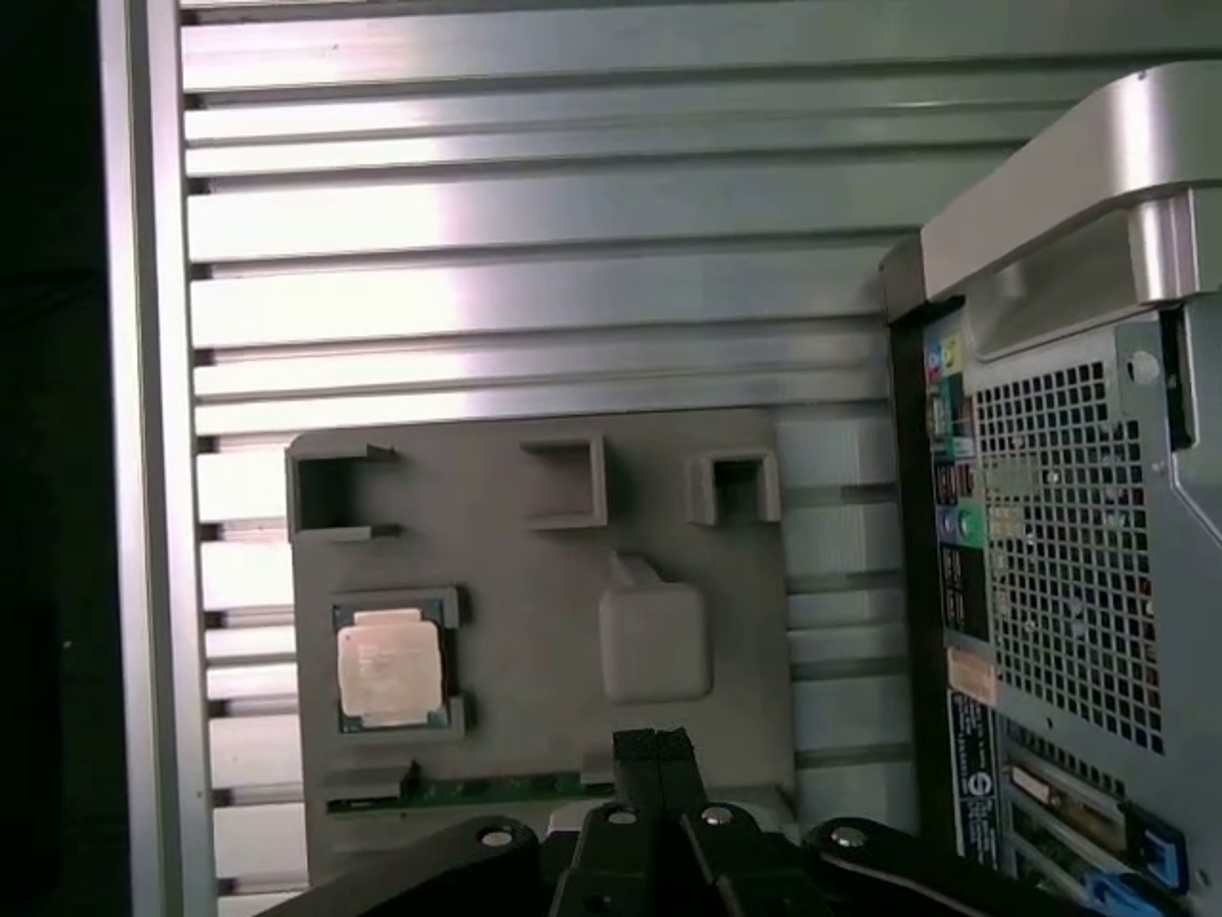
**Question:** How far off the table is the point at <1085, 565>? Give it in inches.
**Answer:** About 4.5 inches

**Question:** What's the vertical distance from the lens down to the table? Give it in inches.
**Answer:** About 13.6 inches

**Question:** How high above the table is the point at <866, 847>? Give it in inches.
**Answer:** About 9.3 inches

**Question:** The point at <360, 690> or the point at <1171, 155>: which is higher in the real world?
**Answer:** The point at <1171, 155>

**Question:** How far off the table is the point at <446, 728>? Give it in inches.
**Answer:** About 0.7 inches

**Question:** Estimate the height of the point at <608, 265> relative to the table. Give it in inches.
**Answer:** About 0.0 inches

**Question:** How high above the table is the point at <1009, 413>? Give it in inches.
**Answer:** About 3.0 inches

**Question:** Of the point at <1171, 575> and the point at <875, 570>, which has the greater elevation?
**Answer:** The point at <1171, 575>

